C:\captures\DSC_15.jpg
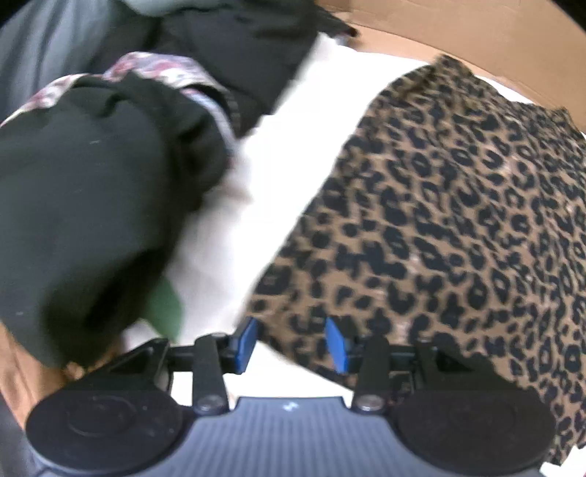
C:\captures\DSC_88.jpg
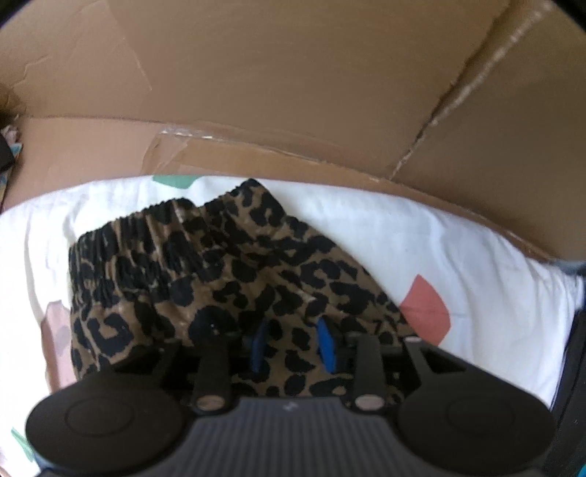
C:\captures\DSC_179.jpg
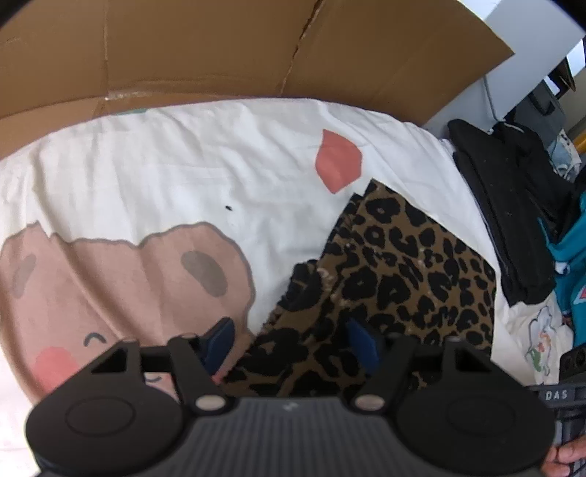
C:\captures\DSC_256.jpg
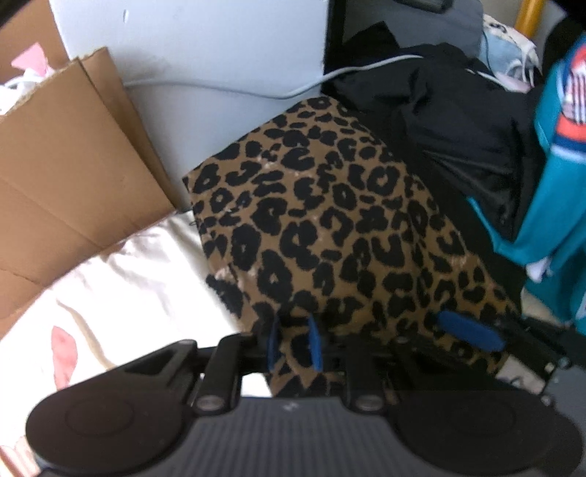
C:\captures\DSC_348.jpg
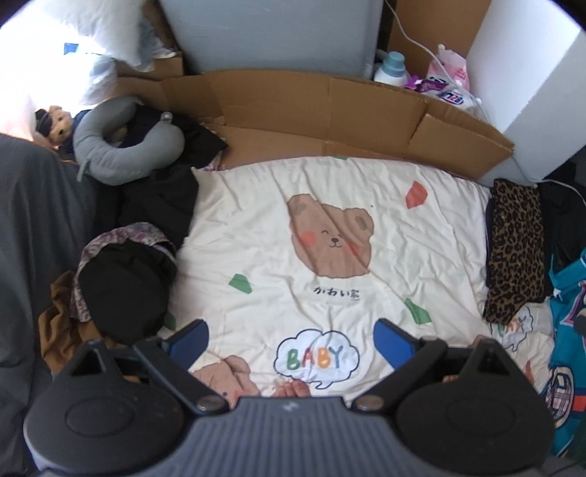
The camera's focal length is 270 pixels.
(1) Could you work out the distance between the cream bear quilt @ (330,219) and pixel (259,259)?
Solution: 166 mm.
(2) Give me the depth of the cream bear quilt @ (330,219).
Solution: 561 mm.
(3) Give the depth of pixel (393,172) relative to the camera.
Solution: 582 mm.
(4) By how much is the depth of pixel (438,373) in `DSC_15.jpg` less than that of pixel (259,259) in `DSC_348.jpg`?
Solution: 482 mm.
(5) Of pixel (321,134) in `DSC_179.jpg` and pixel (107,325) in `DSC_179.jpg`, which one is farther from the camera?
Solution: Pixel (321,134) in `DSC_179.jpg`.
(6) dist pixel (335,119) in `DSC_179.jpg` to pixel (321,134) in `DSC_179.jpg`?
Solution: 36 mm.
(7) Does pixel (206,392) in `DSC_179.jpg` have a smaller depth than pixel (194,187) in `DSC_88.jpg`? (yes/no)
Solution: Yes.
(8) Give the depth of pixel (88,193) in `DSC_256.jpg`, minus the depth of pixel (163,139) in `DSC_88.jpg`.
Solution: -43 mm.
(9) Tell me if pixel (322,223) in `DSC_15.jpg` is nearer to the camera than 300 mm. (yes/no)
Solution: Yes.
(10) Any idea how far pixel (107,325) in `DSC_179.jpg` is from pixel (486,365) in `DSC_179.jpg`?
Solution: 187 mm.
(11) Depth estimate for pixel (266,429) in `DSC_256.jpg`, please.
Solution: 49 mm.
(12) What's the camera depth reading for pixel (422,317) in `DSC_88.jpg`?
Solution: 158 mm.
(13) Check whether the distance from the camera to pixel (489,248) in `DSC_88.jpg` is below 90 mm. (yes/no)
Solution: No.
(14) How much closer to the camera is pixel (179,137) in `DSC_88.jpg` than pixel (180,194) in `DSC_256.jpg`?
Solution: 71 mm.
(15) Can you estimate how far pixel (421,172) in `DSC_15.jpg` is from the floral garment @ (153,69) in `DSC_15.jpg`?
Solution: 227 mm.
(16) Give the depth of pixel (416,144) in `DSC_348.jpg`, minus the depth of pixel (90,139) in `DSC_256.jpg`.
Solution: 394 mm.
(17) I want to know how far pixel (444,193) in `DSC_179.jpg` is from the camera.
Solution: 274 mm.
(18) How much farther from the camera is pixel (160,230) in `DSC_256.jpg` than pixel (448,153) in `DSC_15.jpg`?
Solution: 54 mm.
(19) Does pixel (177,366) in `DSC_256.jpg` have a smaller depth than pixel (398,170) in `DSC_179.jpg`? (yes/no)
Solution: Yes.
